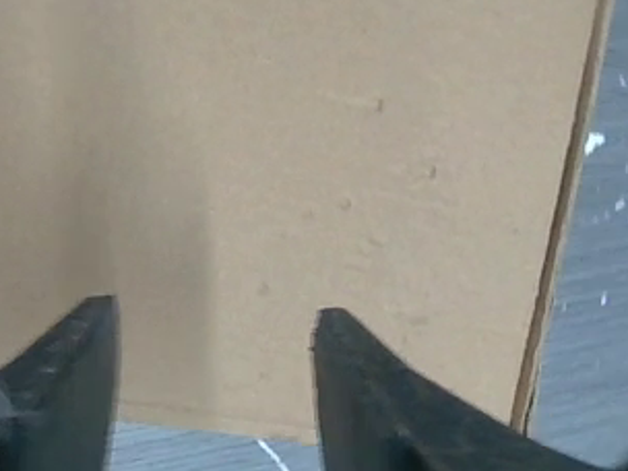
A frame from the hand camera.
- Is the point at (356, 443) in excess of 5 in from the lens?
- nope
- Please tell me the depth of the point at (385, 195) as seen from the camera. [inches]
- Approximately 8.9 in.
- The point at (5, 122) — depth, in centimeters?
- Maybe 18.8 cm.
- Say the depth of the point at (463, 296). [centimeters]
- Roughly 24.0 cm.
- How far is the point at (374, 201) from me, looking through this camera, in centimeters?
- It's roughly 22.5 cm from the lens.
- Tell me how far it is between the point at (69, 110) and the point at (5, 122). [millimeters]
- 16 mm or so.
